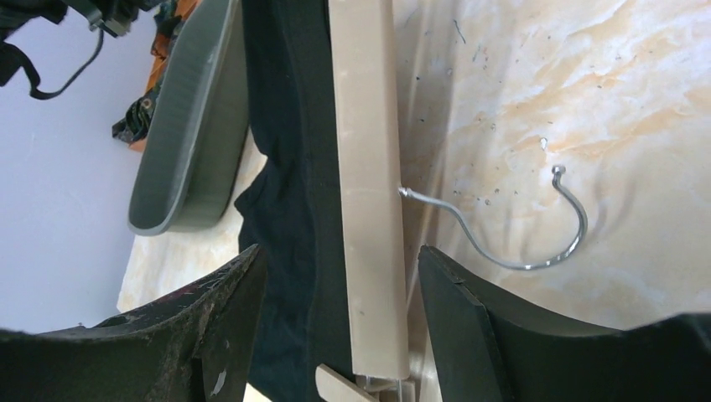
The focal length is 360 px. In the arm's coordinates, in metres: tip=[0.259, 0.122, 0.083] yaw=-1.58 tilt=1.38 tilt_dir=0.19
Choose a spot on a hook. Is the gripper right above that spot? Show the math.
Hook: at (558, 169)
Going straight down, the gripper lands at: (393, 266)
Error right in the picture ≈ 0.068 m
Error up in the picture ≈ 0.041 m
Picture right, in the arm's axes = (cos(yaw), sin(yaw)) = (cos(-1.58), sin(-1.58)) = (-0.009, -1.000)
Picture up, in the arm's axes = (-sin(yaw), cos(yaw)) = (1.000, -0.009)
Move = error right × picture right + error up × picture up = 0.068 × (-0.009, -1.000) + 0.041 × (1.000, -0.009) = (0.040, -0.068) m
New position = tip + move = (0.259, 0.122) + (0.040, -0.068) = (0.299, 0.054) m
Distance to move = √(0.040² + (-0.068)²) = 0.079 m
Lined up (within 0.02 m)? 0.079 ≥ 0.02, so no
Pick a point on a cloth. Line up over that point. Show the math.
Cloth: at (288, 205)
Going straight down, the gripper lands at: (393, 266)
Error right in the picture ≈ -0.141 m
Error up in the picture ≈ 0.086 m
Picture right, in the arm's axes = (cos(yaw), sin(yaw)) = (cos(-1.58), sin(-1.58)) = (-0.009, -1.000)
Picture up, in the arm's axes = (-sin(yaw), cos(yaw)) = (1.000, -0.009)
Move = error right × picture right + error up × picture up = -0.141 × (-0.009, -1.000) + 0.086 × (1.000, -0.009) = (0.087, 0.140) m
New position = tip + move = (0.259, 0.122) + (0.087, 0.140) = (0.346, 0.262) m
Distance to move = √(0.087² + 0.140²) = 0.165 m
Lined up before the move (within 0.02 m)? 0.165 ≥ 0.02, so no
